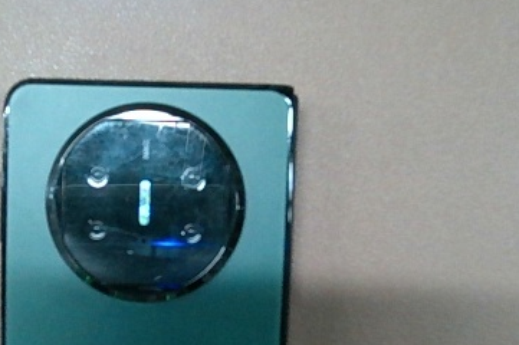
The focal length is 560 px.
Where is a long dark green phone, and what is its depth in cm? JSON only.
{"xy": [148, 189], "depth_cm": 13.3}
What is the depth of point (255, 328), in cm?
13.5
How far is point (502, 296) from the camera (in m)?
0.146
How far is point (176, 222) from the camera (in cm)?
13.3
